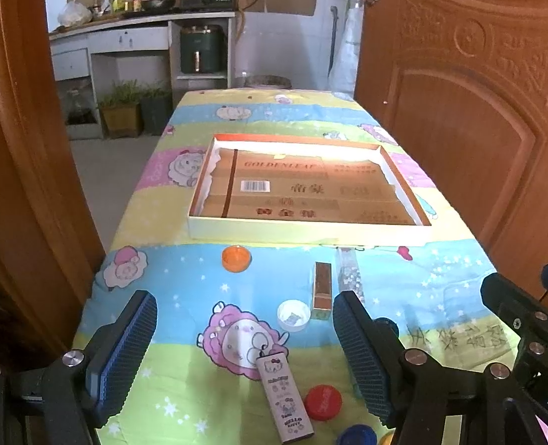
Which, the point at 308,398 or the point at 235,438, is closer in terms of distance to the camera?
the point at 235,438

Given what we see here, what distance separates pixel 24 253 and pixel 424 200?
528 millimetres

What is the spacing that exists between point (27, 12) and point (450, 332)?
1.585 ft

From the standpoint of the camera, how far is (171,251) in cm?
33.6

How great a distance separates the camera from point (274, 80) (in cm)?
178.8

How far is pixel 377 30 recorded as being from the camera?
0.778 metres

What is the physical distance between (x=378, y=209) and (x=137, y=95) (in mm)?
1760

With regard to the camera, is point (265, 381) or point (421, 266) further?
point (421, 266)

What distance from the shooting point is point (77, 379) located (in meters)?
0.063

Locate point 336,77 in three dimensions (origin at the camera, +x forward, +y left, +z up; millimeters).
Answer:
(1471, -339, 758)

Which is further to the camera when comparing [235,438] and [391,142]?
[391,142]

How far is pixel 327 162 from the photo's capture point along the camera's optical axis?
519 millimetres

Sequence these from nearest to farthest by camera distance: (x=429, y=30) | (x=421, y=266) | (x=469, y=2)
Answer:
(x=421, y=266), (x=469, y=2), (x=429, y=30)

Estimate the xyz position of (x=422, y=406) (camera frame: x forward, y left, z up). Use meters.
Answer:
(0.059, -0.038, -0.045)

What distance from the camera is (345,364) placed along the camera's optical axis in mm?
249

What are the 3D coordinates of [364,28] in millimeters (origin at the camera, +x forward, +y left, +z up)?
(828, -307, 622)

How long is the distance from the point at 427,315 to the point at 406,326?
0.109 ft

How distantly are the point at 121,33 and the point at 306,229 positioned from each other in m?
1.635

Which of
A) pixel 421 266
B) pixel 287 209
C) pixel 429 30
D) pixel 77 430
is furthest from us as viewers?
pixel 429 30

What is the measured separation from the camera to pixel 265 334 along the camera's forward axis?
0.268m

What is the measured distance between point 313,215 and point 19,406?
1.191 feet

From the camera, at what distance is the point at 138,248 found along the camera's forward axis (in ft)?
1.099

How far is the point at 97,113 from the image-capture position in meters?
1.603
